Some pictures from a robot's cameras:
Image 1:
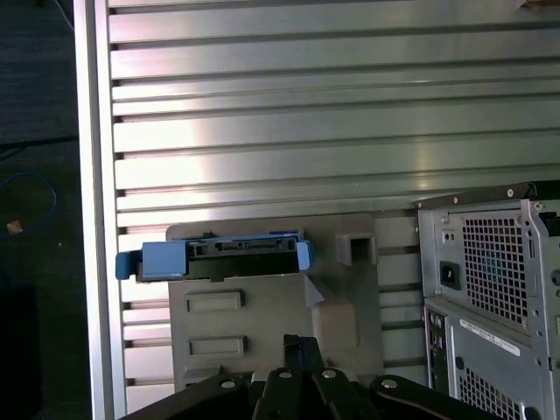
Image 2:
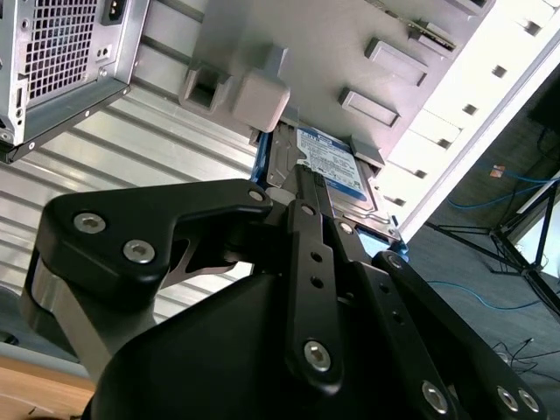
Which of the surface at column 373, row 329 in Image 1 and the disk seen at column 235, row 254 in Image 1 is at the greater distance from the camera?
surface at column 373, row 329 in Image 1
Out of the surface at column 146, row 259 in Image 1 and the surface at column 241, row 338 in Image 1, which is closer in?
surface at column 146, row 259 in Image 1
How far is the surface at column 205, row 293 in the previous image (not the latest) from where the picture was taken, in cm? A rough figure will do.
35
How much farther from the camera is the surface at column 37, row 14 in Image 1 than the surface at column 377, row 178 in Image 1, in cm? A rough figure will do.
83
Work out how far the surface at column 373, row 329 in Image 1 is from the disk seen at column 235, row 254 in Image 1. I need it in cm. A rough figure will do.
22
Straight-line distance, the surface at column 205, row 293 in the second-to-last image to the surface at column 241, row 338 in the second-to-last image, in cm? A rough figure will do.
6
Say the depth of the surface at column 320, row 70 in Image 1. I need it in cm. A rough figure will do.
37
